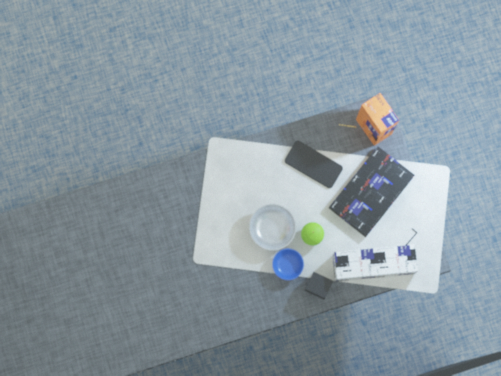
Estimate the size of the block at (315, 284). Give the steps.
Real size ≈ 5.5 cm
Opposite edges: (309, 281), (328, 290)
Apparent size = √((328 − 309)² + (290 − 281)²) = 21 px
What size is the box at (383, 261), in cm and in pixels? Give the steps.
Real size ≈ 22.4 cm
Opposite edges: (333, 266), (416, 259)
Apparent size = √((416 − 333)² + (266 − 259)²) = 83 px
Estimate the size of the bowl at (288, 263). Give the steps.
Real size ≈ 8.3 cm
Opposite edges: (288, 248), (288, 279)
Apparent size = 279 − 248 = 31 px
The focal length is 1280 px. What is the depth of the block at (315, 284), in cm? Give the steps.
Distance from the camera = focal length × real size / apparent size = 1280 × 5.5 / 21 = 335.2 cm
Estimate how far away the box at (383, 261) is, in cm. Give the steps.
Distance from the camera = focal length × real size / apparent size = 1280 × 22.4 / 83 = 345.4 cm
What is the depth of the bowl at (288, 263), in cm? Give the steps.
Distance from the camera = focal length × real size / apparent size = 1280 × 8.3 / 31 = 342.7 cm
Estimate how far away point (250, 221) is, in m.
3.505
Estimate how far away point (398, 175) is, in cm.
354.2
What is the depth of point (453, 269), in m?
4.133
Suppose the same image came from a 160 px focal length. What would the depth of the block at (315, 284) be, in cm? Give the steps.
Distance from the camera = focal length × real size / apparent size = 160 × 5.5 / 21 = 41.9 cm
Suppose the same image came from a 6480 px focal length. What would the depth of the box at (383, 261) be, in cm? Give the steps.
Distance from the camera = focal length × real size / apparent size = 6480 × 22.4 / 83 = 1748.8 cm
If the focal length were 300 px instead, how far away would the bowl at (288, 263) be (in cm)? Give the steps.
Distance from the camera = focal length × real size / apparent size = 300 × 8.3 / 31 = 80.3 cm
